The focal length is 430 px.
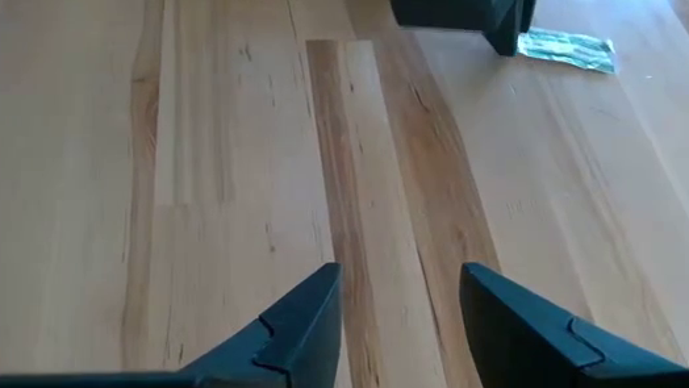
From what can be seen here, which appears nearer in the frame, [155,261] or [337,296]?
[337,296]

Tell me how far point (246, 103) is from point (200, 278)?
0.11 metres

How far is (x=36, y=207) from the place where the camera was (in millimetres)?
216

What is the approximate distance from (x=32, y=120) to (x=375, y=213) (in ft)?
0.63

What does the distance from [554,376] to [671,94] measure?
0.33m

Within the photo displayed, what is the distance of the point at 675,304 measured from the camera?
0.737 ft

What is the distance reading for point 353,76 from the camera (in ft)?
0.90

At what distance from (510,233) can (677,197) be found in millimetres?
123

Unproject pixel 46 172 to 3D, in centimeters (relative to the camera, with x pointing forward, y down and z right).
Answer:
(22.5, -1.1, -15.2)

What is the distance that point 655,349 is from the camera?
21.2cm

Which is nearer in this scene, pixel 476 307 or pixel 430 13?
pixel 476 307

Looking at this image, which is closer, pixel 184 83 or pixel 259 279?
pixel 259 279

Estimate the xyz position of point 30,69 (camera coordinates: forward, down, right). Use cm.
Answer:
(25.2, -7.1, -17.8)

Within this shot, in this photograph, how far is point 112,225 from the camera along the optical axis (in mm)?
215

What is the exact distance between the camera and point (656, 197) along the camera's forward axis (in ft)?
0.84

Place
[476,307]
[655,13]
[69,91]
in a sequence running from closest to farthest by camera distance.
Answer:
[476,307]
[69,91]
[655,13]

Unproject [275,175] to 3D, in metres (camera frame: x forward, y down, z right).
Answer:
(0.237, -0.010, -0.037)

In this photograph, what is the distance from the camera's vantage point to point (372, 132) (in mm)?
256

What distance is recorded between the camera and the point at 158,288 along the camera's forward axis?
0.20 m

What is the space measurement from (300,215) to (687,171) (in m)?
0.26

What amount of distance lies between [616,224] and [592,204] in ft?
0.06

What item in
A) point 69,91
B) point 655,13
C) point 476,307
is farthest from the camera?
point 655,13

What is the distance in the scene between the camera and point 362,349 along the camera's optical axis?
0.655ft
